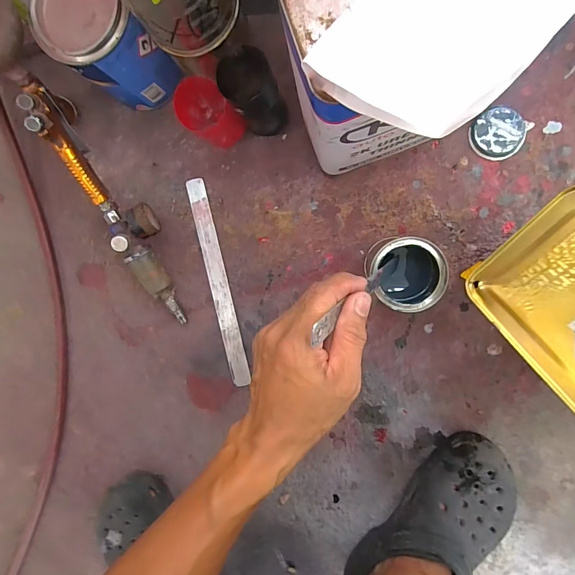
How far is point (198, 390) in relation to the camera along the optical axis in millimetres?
510

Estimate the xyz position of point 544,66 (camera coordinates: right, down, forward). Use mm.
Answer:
(302, -260, 408)

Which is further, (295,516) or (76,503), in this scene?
(76,503)

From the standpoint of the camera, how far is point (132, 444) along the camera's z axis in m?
0.539

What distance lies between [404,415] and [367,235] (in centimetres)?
23.7

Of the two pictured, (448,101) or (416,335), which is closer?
(448,101)

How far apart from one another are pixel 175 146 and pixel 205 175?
5.8 centimetres

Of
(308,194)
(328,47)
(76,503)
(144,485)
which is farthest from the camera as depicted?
(76,503)

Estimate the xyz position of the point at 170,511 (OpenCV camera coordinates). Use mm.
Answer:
(-84, 159, 268)

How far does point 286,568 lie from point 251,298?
1.251ft

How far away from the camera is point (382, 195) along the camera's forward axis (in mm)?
447

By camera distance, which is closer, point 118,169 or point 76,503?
point 118,169

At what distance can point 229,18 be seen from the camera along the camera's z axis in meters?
0.341

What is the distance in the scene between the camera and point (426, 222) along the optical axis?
0.444 m

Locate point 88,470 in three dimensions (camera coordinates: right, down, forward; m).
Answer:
(-0.298, 0.271, 0.554)

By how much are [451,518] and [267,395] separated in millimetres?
316

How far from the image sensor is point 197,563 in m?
0.245

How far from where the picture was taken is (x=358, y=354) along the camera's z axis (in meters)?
0.263

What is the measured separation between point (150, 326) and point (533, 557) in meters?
0.579

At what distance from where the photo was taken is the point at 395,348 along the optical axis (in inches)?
18.51

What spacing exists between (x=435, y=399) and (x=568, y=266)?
0.291 meters

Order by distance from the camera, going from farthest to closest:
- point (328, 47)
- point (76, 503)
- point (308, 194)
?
point (76, 503)
point (308, 194)
point (328, 47)

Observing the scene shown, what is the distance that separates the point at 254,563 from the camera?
0.539 metres
